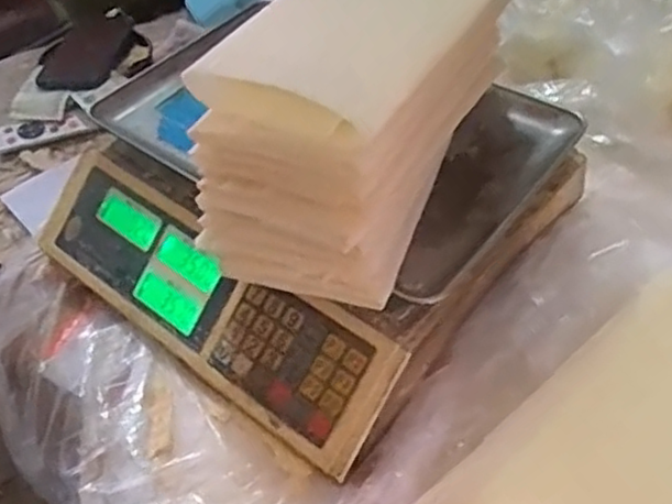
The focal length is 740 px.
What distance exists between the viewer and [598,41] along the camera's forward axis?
0.69 meters

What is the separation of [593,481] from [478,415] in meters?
0.09

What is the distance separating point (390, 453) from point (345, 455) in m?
0.03

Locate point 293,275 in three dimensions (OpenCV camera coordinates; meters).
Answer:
(-0.028, 0.015, 0.463)

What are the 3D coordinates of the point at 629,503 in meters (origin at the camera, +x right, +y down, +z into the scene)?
(0.193, 0.167, 0.511)

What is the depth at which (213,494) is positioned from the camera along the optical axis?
0.48m

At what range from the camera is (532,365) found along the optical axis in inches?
20.67

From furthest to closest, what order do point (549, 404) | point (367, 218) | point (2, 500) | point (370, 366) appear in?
point (2, 500)
point (549, 404)
point (370, 366)
point (367, 218)

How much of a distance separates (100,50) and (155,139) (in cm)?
36.4

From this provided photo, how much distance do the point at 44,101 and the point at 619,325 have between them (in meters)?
0.62

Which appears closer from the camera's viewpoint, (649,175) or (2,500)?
(649,175)

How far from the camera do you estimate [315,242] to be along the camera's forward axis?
44.1cm

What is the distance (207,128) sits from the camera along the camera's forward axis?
43.6 cm

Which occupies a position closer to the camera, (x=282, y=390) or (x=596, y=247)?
(x=282, y=390)

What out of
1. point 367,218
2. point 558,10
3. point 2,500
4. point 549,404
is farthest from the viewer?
point 2,500

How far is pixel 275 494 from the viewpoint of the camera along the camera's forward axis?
48.0 centimetres

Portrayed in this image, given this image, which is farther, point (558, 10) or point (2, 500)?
point (2, 500)

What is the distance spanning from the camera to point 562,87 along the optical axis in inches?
25.52

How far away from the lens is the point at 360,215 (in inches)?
16.36

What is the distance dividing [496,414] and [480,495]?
5.6 centimetres

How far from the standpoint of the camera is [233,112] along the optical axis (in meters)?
0.42

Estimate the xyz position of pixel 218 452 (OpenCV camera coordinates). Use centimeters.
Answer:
(-8.1, 13.6, 49.8)

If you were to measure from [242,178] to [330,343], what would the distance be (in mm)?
125
